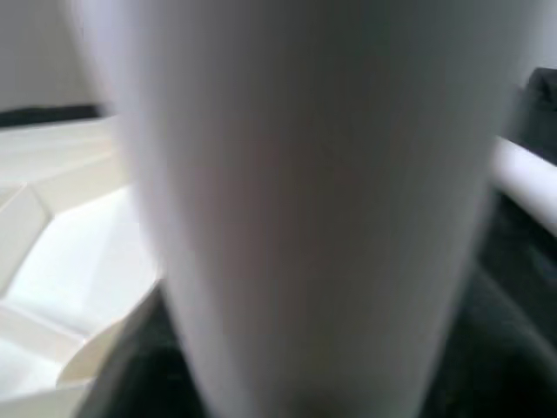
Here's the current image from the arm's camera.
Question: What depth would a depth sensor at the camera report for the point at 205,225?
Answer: 5.8 cm

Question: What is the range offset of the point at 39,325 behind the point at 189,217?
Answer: 12.8 cm

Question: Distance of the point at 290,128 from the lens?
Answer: 4.6 cm

